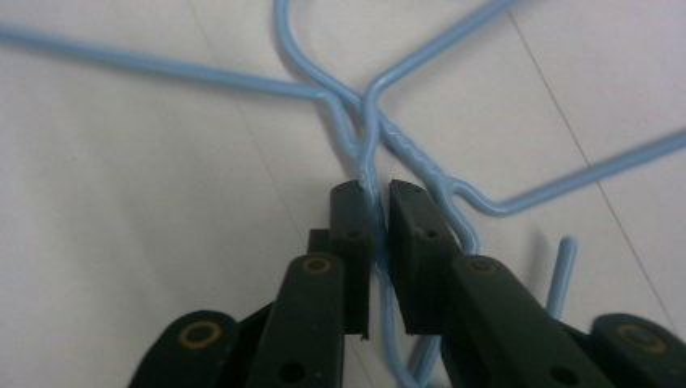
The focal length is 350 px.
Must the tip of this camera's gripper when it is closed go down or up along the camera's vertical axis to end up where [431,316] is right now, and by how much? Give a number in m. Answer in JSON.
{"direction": "down", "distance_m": 0.019}

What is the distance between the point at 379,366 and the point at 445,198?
5.7 cm

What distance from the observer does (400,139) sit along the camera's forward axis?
109mm

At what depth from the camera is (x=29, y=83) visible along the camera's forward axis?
0.11m

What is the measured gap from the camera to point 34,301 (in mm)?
112

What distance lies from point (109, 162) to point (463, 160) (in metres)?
0.11

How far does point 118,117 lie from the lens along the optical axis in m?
0.11

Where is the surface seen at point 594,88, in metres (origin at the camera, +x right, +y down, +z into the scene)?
(0.081, -0.034, 0.112)

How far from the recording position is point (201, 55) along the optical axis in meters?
0.11

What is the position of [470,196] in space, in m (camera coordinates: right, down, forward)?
(0.040, 0.001, 0.110)

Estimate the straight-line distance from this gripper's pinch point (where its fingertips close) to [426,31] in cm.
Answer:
6.1

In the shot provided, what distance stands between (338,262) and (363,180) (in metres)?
0.04

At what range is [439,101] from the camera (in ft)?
0.37

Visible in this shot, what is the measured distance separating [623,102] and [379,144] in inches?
3.12

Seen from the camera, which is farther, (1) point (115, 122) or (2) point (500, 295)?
(1) point (115, 122)

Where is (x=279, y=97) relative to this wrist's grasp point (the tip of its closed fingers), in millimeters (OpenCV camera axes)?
(-29, -37, 0)

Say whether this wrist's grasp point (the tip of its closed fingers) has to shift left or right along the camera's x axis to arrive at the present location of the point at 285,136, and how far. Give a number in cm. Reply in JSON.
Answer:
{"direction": "left", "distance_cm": 2.7}

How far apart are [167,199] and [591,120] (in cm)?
13.8

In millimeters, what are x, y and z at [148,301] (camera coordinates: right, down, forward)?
(-62, 35, 112)

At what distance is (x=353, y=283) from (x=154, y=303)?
2.93 inches

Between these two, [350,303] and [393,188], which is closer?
[350,303]

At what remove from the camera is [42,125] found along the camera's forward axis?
113mm

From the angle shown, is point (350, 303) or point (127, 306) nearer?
point (350, 303)

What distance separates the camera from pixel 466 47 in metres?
0.11

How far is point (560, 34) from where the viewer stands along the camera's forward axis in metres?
0.11
